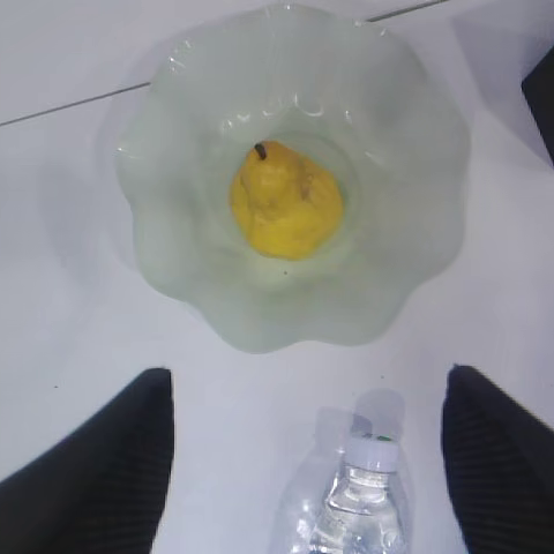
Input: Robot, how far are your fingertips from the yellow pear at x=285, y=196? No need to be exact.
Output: 216 millimeters
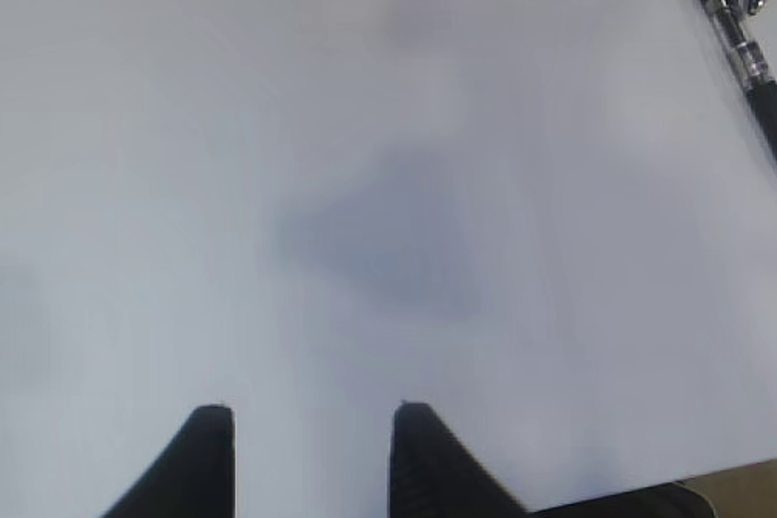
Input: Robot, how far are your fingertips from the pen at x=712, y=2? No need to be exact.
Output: 314 millimeters
